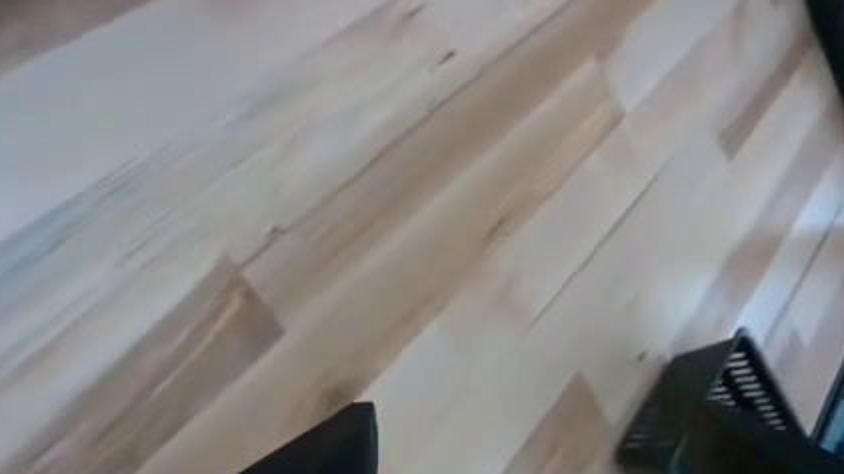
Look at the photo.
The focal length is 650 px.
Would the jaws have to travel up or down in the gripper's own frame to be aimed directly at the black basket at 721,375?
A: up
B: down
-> B
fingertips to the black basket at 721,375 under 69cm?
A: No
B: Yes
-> B
